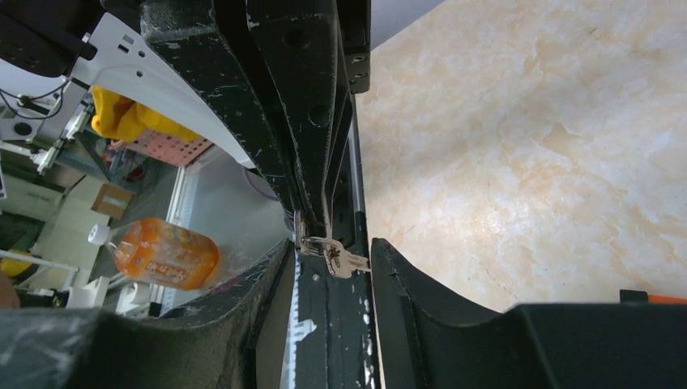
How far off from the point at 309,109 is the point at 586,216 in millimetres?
306

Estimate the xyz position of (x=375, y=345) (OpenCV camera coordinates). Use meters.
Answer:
(0.036, 0.167, 0.392)

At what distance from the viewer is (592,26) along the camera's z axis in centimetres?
38.0

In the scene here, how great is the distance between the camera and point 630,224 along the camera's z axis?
29.0 centimetres

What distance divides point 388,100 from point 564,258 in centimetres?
33.8

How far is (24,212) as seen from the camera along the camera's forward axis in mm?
4420

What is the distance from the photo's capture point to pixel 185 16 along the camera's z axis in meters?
0.09

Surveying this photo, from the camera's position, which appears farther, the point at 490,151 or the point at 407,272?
the point at 490,151

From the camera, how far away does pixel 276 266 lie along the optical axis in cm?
10.8

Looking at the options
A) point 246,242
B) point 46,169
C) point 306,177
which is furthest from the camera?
point 46,169

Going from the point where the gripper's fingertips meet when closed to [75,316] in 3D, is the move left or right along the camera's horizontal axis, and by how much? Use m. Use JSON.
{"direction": "left", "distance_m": 0.022}

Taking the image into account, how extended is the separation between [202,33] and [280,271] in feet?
0.23

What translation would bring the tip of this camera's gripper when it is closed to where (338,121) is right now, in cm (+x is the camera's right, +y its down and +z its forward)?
(0.1, -5.5, 0.9)

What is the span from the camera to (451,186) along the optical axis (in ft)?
1.36

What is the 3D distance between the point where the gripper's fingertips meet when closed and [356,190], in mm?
363

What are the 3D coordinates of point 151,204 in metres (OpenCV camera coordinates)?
(-1.710, 0.068, 3.091)

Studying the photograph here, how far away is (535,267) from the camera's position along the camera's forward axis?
0.32 m

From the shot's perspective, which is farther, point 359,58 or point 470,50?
point 470,50

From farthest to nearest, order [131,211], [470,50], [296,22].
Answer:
[131,211] → [470,50] → [296,22]

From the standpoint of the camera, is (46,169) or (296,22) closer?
(296,22)

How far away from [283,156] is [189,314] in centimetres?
7.5

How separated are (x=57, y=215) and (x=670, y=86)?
5.98 m

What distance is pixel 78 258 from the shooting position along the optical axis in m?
3.75

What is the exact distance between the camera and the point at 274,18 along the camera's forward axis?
0.09 m

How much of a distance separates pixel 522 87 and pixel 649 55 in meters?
0.11

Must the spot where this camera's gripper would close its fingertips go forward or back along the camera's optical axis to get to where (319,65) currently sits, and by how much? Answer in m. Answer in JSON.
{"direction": "back", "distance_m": 0.048}

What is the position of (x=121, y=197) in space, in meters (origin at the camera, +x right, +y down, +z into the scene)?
(-2.260, 0.004, 3.526)
